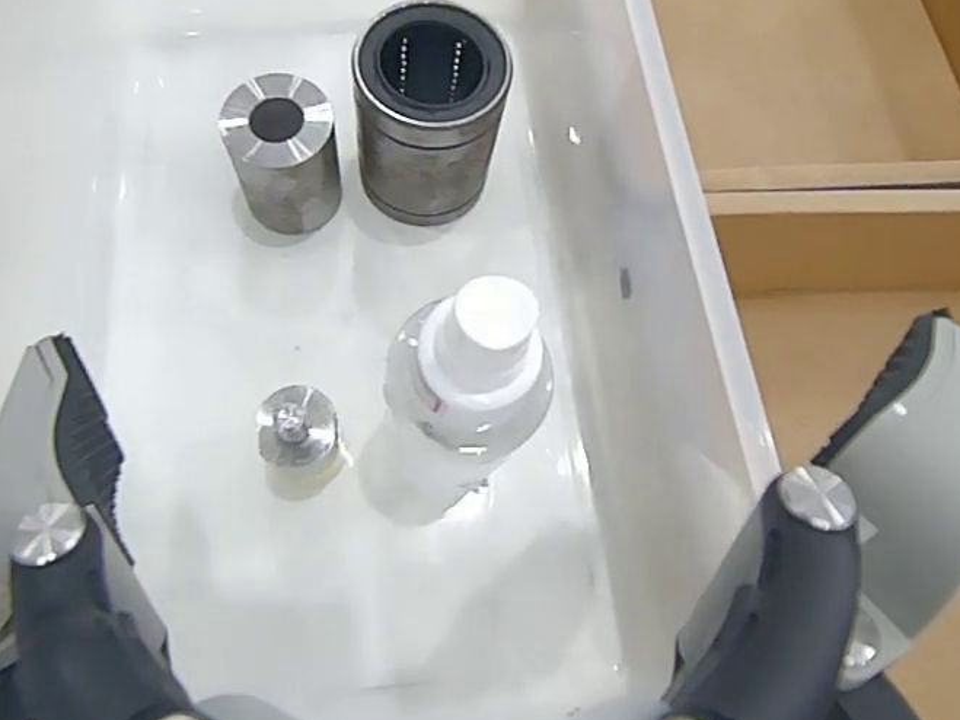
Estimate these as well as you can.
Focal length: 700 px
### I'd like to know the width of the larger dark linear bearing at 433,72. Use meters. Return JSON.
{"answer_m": 0.046}

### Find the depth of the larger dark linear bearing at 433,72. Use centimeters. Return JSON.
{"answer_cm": 25.0}

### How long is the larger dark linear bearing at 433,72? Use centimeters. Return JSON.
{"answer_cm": 8.0}

